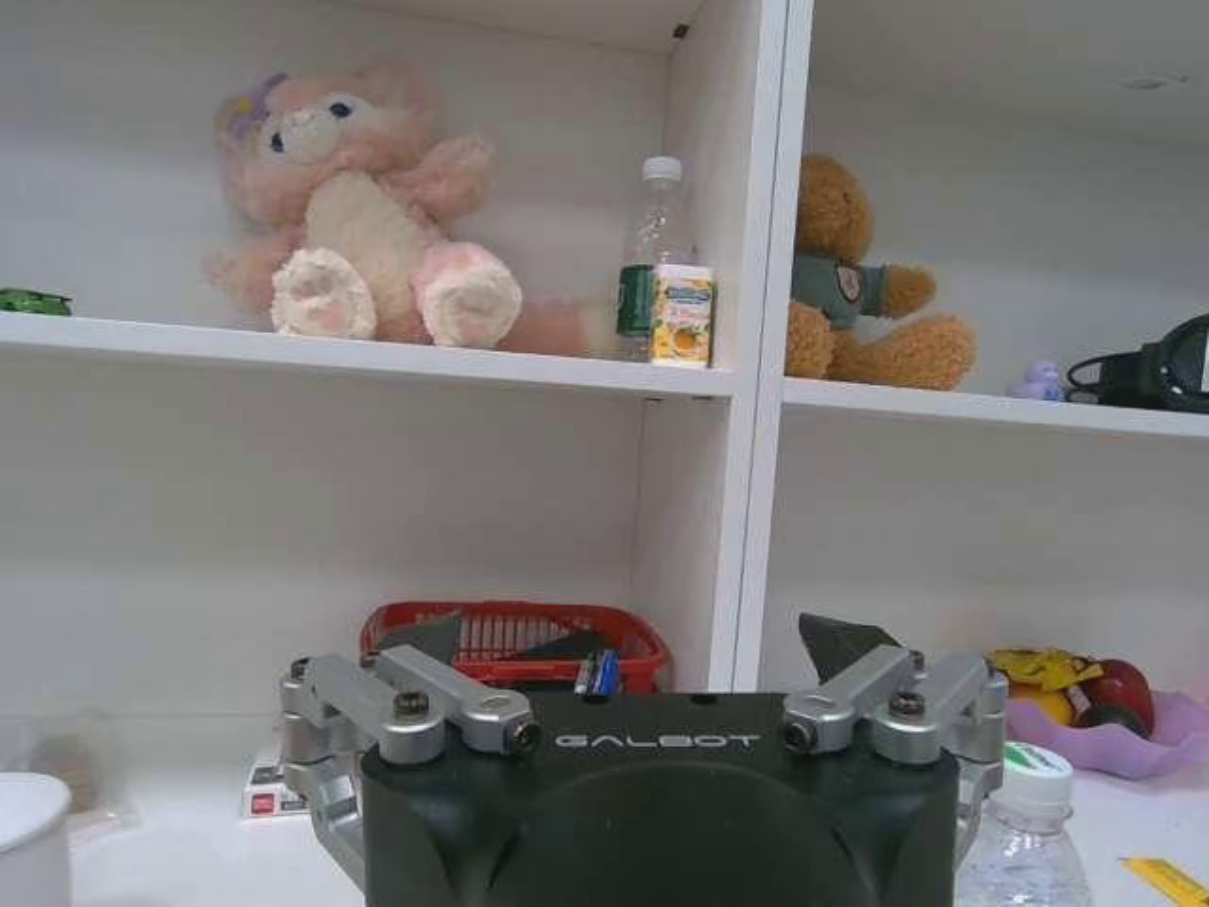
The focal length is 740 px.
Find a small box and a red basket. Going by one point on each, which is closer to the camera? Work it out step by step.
Small box: pixel (682, 316), depth ≈ 55.9 cm
Red basket: pixel (497, 628), depth ≈ 73.4 cm
Comparison: 55.9 < 73.4
Closer: small box
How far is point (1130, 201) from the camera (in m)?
0.86
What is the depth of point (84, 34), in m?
0.64
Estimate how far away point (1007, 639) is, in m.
0.87
